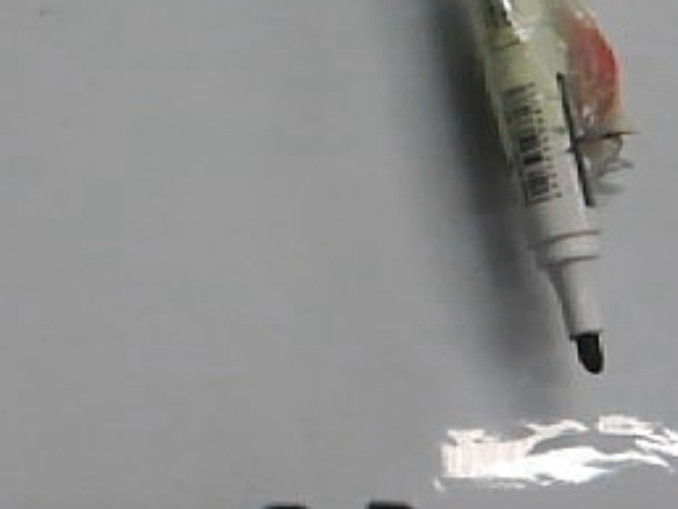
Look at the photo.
**Question:** What's the depth of the surface at 368,280 in this frame? I need it in inches.
**Answer:** 11.0

**Question:** What is the depth value of the surface at 159,90? I need it in inches.
**Answer:** 11.4

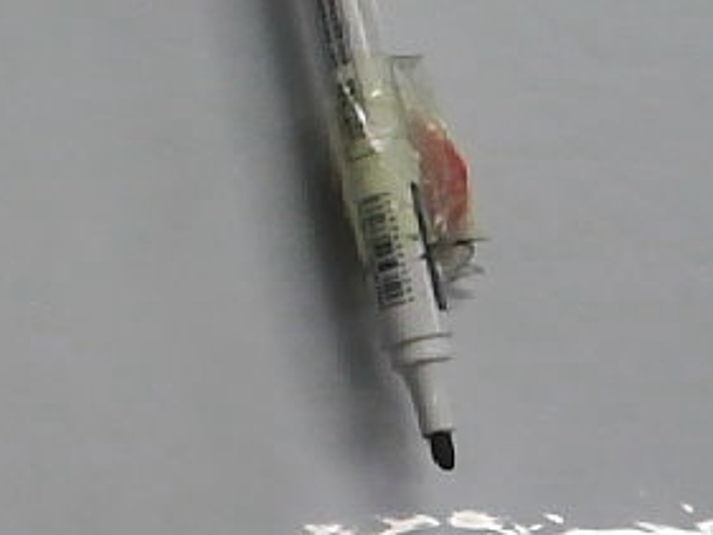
**Question:** What's the depth of the marker @ 371,155 in this frame? I need it in inches.
**Answer:** 10.7

**Question:** What is the depth value of the surface at 229,49? I need it in inches.
**Answer:** 11.9

